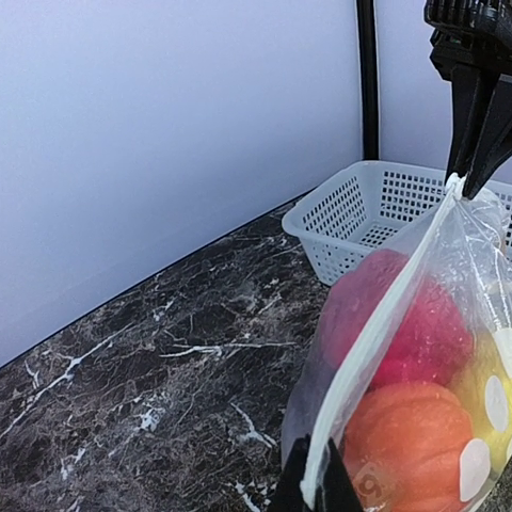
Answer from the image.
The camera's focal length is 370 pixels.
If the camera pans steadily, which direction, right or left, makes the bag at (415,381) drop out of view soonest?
Left.
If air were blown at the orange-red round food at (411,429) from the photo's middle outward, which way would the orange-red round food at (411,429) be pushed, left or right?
Right.
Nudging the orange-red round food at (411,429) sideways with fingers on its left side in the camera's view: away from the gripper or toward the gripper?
Away from the gripper.
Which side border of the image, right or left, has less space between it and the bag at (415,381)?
Right.
